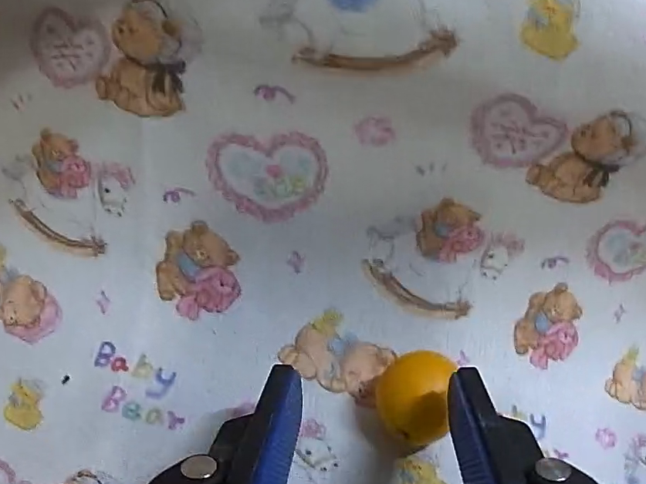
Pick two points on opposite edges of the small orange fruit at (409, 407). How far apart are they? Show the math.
Actual span: about 3.0 cm
Edge pixels: (404, 446), (418, 350)
Span in the image = sqrt((418 - 404)^2 + (446 - 350)^2) = 97 px
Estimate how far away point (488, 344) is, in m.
0.172
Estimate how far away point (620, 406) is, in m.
0.172
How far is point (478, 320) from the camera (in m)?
0.171
